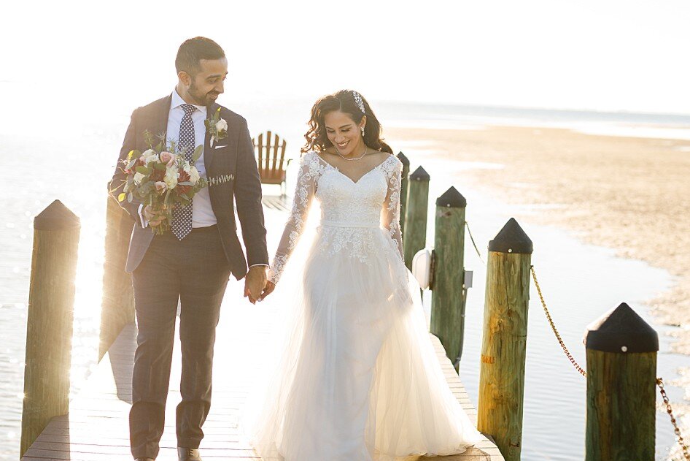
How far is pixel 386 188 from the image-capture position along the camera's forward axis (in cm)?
570

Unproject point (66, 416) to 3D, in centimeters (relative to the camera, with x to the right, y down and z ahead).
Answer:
(-161, 107, 616)

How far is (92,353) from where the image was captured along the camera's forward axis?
11.4 meters

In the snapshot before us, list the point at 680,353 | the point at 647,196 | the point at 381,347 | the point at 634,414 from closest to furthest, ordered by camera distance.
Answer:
the point at 634,414 → the point at 381,347 → the point at 680,353 → the point at 647,196

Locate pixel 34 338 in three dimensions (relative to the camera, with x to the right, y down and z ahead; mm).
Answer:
(-1697, 592, 5839)

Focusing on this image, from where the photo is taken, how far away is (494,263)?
6.46 metres

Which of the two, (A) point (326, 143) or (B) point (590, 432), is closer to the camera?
(B) point (590, 432)

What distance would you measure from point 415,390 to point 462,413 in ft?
1.73

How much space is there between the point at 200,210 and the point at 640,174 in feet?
119

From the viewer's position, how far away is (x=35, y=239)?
5.77 metres

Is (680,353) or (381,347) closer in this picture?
(381,347)

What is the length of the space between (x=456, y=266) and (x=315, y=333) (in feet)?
14.2

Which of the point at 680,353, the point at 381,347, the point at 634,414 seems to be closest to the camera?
the point at 634,414

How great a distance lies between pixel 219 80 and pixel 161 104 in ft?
1.08

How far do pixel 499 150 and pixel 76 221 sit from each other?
48690mm

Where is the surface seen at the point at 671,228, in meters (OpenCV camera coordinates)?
(7.25, -0.05, 22.74)

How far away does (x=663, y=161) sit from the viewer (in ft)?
159

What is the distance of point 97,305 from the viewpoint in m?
13.6

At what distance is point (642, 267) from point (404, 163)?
5.52 metres

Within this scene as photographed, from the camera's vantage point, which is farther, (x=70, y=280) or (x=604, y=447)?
(x=70, y=280)

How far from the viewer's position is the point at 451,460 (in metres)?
5.77

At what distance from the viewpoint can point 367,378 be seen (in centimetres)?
530

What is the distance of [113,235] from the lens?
326 inches
